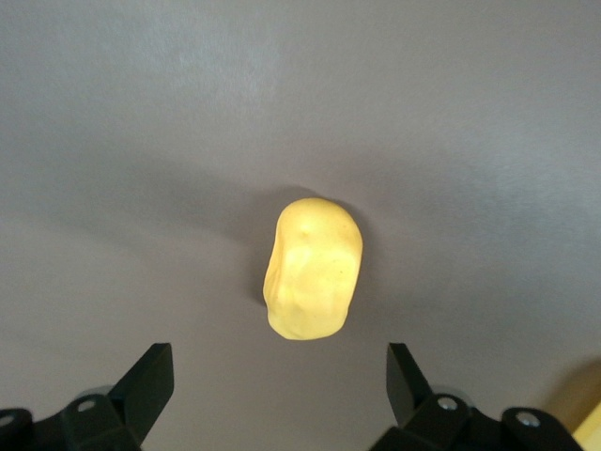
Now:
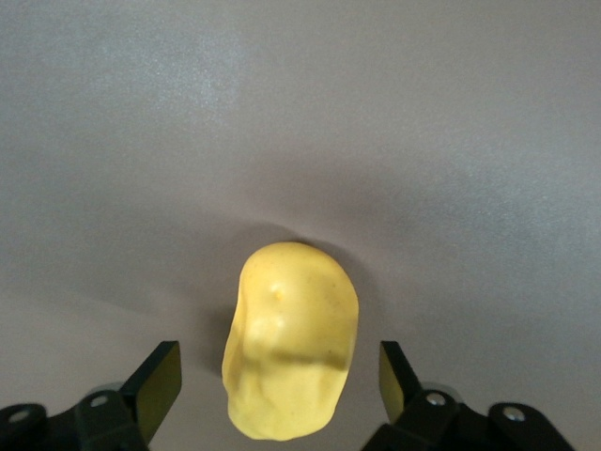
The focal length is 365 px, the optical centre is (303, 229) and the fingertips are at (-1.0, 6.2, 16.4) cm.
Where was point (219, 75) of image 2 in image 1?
[263, 76]
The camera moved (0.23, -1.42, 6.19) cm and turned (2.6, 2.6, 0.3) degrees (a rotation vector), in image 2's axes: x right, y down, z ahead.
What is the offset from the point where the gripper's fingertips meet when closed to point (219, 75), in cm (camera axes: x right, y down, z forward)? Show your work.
Match in image 1: (263, 76)
Lens distortion: small
With the camera's turn undone = (263, 76) rotated by (-2.6, -2.6, -0.3) degrees = (246, 95)
Disparity in x = 246 - 219 = 27 px
Pixels from centre = 246 - 303 = -57 px
Depth = (focal length * move right - pixels from centre * move ahead) / disparity = (365 * 0.23 - (-57) * 6.19) / 27 = (83.95 - (-352.83)) / 27 = 436.78 / 27 = 16.2 cm
Right of the camera = (x - centre x) * depth / focal length = (219 - 303) * 16.2 / 365 = -3.7 cm
Down from the camera = (y - centre y) * depth / focal length = (75 - 229) * 16.2 / 365 = -6.8 cm
Offset = (right, down, depth) - fingertips = (-3.7, -6.8, 16.2) - (-1.0, 6.2, 16.4) = (-2.7, -13.0, -0.2) cm
Would the fingertips close on that exact spot? no
